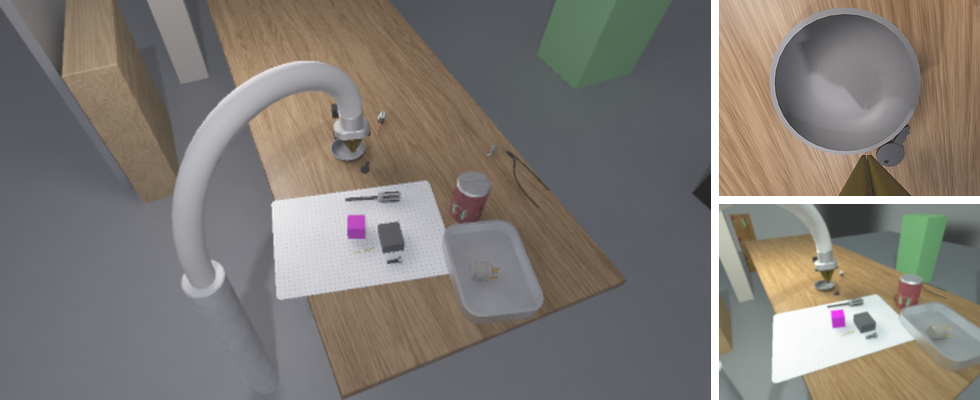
What's the distance from my viewpoint to the point at <719, 26>? Report lengths in centimeters. A rough figure will do. Don't use digits.
ten centimetres
Distance from camera: which is greater, the key located at <893, 150> or the point at <882, 50>?
the key located at <893, 150>
What is the direct line distance between the bowl located at <845, 81> and the point at <832, 158>? Report lengths in centimeters. A rough figure will do. Don't use digits.
seven centimetres
Could you estimate how far the point at <763, 133> is from the camera? Report lengths in centimeters. A rough figure will do. Don't use digits.
twelve centimetres
